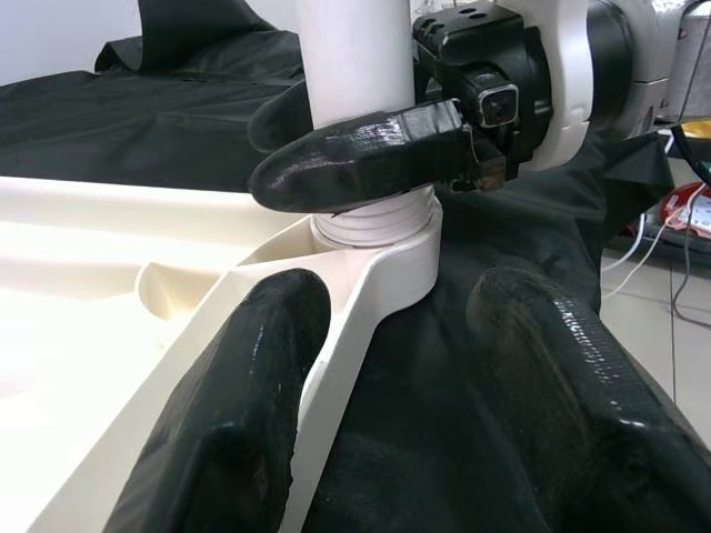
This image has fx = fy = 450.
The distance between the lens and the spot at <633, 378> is 6.1 centimeters.
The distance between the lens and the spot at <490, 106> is 14.0 centimeters.
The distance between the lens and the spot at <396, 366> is 17.1 centimeters.
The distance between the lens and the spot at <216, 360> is 6.6 centimeters.
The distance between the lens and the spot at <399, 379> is 16.6 centimeters.
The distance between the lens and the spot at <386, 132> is 14.0 centimeters.
